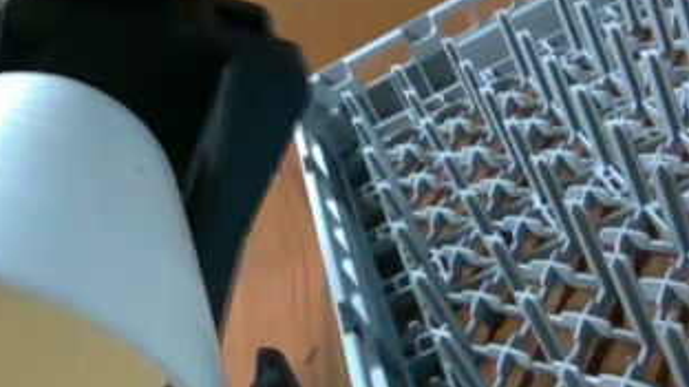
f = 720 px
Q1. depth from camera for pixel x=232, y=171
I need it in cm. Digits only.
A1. 14.7

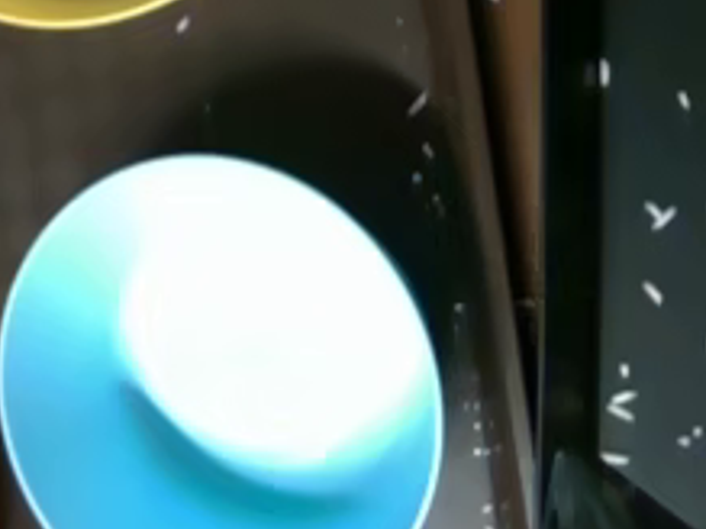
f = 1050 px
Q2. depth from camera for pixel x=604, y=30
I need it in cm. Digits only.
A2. 26.6

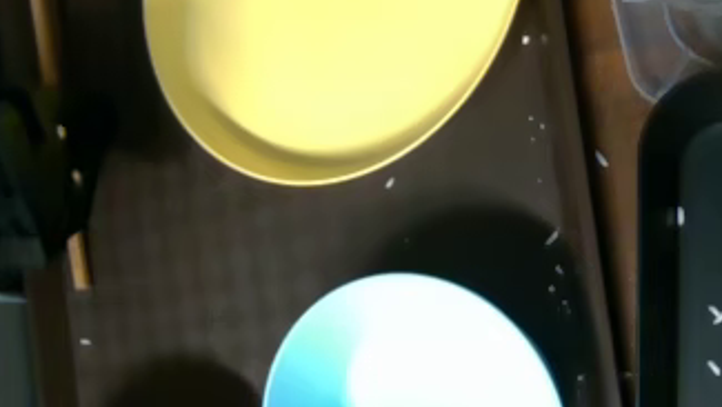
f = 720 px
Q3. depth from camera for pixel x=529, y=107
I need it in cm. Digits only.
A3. 28.3

